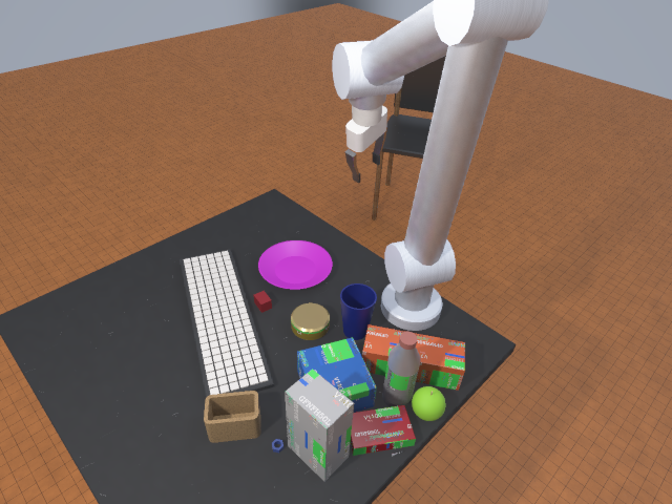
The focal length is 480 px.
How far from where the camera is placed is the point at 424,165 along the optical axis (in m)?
0.85

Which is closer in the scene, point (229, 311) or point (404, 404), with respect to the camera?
point (404, 404)

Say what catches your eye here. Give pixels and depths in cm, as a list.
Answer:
- bottle (401, 372): 84.9 cm
- keyboard (224, 326): 105.0 cm
- can (310, 321): 104.0 cm
- plate (295, 265): 122.5 cm

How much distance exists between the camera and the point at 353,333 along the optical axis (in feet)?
3.39

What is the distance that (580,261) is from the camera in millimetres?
2496

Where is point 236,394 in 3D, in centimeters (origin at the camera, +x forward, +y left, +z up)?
(86.6, 17.8, -25.6)

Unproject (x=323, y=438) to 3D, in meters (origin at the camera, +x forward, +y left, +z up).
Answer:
(0.728, 0.018, -0.282)

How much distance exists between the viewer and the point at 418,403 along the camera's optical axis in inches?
34.77

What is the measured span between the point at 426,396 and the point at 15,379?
171.0 centimetres

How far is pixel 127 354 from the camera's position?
1.00 metres

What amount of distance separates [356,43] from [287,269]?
551mm

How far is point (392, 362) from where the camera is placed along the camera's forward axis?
0.85 metres

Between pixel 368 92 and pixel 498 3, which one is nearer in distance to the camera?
pixel 498 3

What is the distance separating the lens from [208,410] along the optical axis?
841 millimetres

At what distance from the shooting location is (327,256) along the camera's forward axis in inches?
48.31

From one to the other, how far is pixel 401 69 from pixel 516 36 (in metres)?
0.22

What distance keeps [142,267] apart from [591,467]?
1599mm

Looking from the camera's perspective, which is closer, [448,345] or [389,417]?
[389,417]
